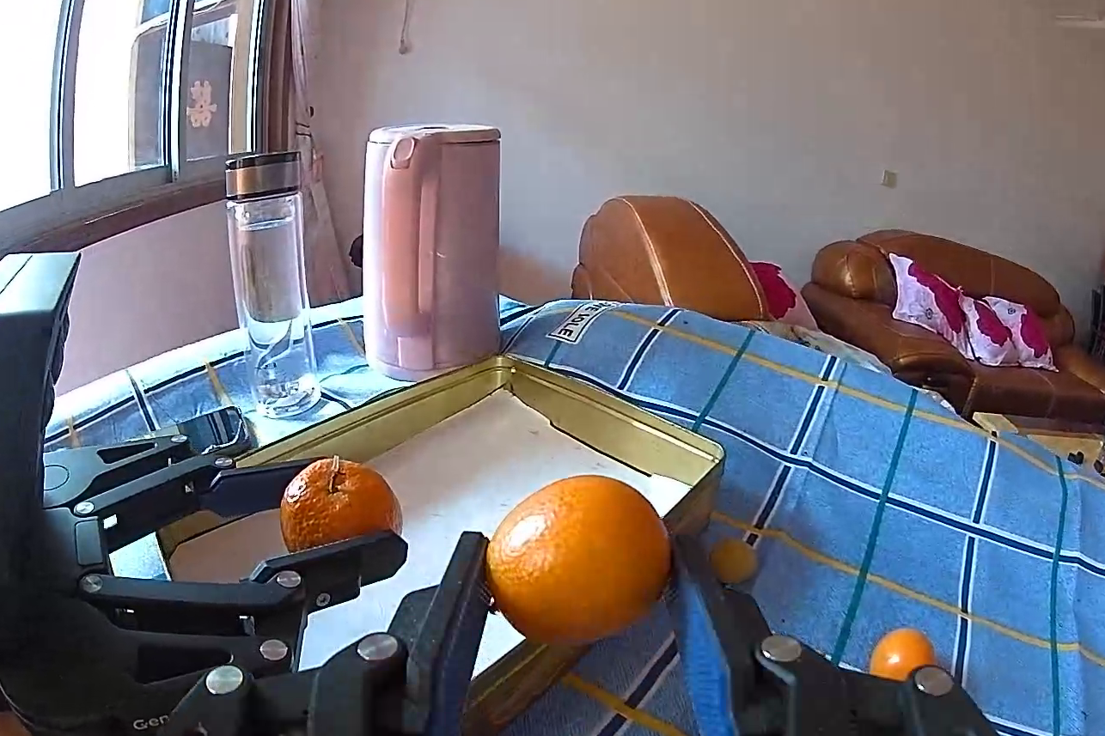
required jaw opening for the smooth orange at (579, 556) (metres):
0.038
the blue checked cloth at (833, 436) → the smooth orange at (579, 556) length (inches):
13.2
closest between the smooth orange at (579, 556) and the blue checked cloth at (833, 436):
smooth orange
